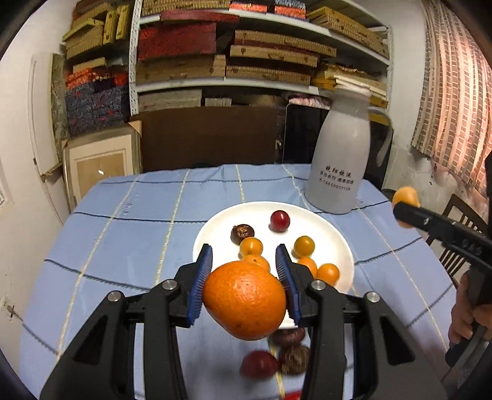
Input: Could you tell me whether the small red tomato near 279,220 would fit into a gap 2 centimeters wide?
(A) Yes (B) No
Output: B
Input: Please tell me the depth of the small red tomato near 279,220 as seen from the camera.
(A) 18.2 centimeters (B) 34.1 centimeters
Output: B
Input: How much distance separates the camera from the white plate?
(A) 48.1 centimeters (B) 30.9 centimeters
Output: B
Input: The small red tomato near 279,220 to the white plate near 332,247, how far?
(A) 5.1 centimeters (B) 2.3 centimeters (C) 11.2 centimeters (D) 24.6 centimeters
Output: C
